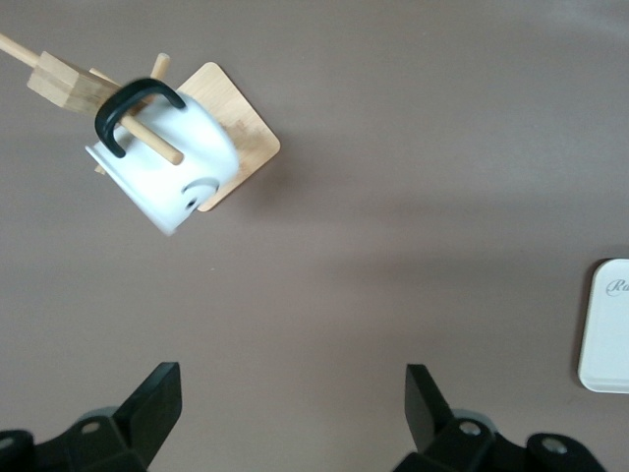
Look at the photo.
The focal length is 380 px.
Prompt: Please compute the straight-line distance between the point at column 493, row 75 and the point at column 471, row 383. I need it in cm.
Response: 48.5

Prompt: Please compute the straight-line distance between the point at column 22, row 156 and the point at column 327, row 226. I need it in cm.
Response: 48.3

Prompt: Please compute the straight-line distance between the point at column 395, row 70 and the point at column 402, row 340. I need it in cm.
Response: 41.7

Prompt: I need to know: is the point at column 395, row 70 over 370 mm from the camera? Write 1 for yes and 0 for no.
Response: 1

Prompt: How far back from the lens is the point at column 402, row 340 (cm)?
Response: 61.7

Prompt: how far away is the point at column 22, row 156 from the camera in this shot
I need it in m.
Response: 0.581

